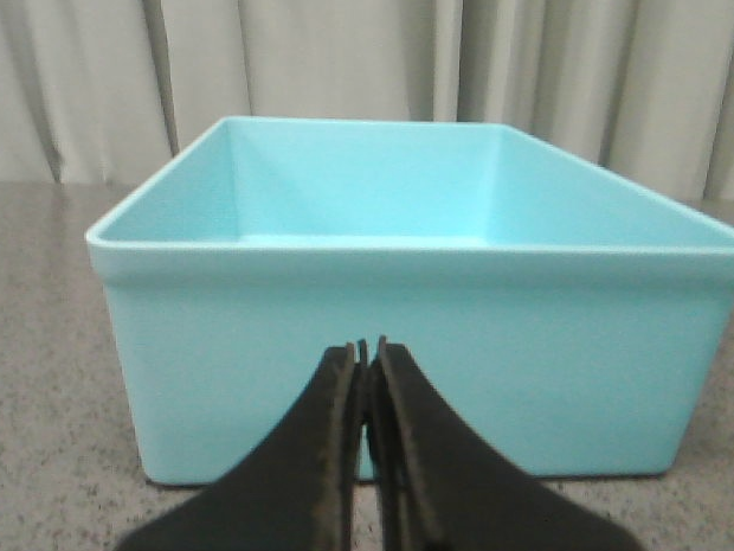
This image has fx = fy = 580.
closer one? pixel (40, 489) / pixel (291, 34)
Answer:
Pixel (40, 489).
Let me know the depth of pixel (503, 301). Roughly is fine.
Answer:
21 cm.
distance camera pixel (57, 158)
Roughly is fine.
Answer:
67 cm.
Pixel (62, 38) from pixel (503, 301), distance? Roughly is fine.
Answer:
60 cm.
Depth to pixel (633, 19), please. Roughly is fine.
Answer:
65 cm.
